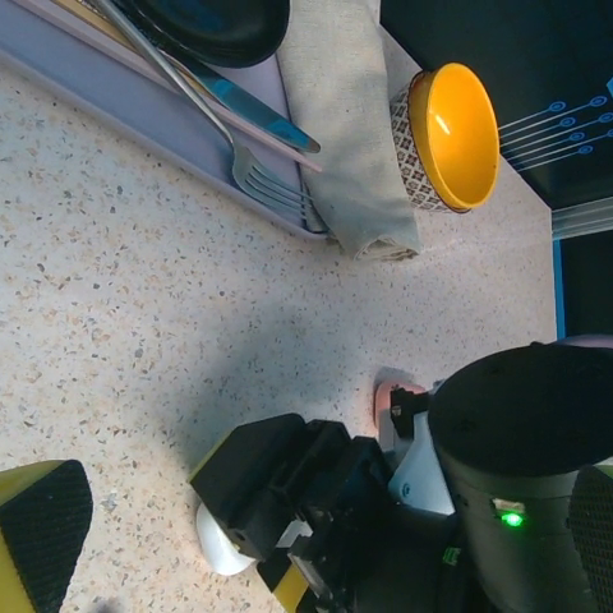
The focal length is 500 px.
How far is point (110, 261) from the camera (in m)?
0.246
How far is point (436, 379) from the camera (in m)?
0.463
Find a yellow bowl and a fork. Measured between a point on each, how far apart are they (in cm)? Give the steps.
Yellow bowl: pixel (454, 121), depth ~ 42.4 cm
Fork: pixel (252, 175), depth ~ 31.1 cm
Offset in the image plane ~ 17.4 cm
Depth offset = 42.4 - 31.1 = 11.3 cm
Straight-line distance = sqrt(offset in the image plane**2 + depth offset**2) = sqrt(17.4**2 + 11.3**2) = 20.7 cm
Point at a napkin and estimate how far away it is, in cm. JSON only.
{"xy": [331, 56], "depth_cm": 35.7}
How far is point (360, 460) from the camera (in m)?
0.211
